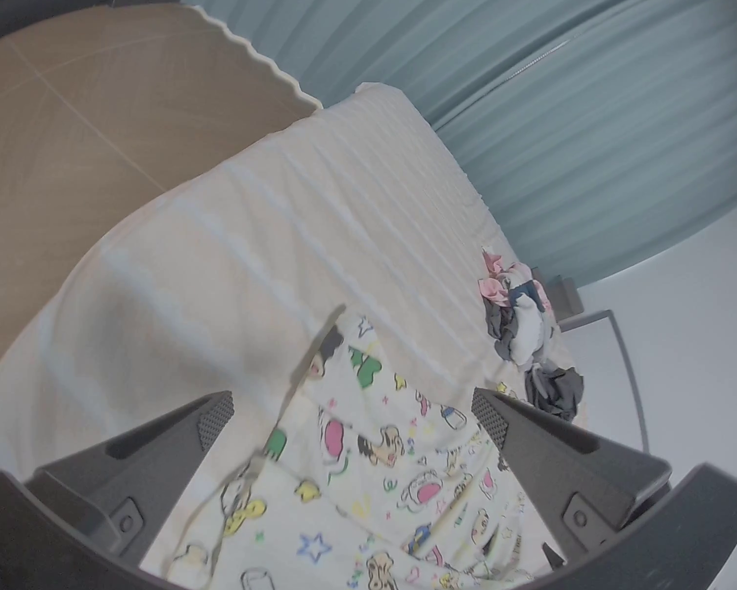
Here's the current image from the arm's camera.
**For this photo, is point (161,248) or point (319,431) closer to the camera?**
Point (161,248).

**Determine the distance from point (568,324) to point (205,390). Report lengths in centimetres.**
225.9 cm.

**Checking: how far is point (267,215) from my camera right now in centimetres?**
23.3 cm.

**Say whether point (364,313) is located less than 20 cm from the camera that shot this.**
No.

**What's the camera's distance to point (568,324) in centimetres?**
168.1 cm.

